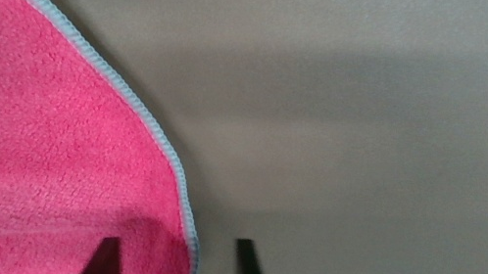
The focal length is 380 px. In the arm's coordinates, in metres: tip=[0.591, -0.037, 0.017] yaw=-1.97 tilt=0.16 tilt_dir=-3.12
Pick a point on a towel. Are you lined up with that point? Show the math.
Towel: pixel (29, 158)
Where the gripper would land: (180, 258)
Gap right in the picture ≈ -0.064 m
Gap up in the picture ≈ 0.043 m
Picture right, in the arm's axes = (cos(yaw), sin(yaw)) = (cos(-1.97), sin(-1.97)) = (-0.389, -0.921)
Picture up, in the arm's axes = (-sin(yaw), cos(yaw)) = (0.921, -0.389)
Move = gap right · picture right + gap up · picture up = -0.064 · (-0.389, -0.921) + 0.043 · (0.921, -0.389) = (0.064, 0.042) m
Goal = tip + move = (0.591, -0.037) + (0.064, 0.042) = (0.655, 0.005) m
Length of the move = √(0.064² + 0.042²) = 0.077 m
Lined up (within 0.02 m)? 0.077 ≥ 0.02, so no
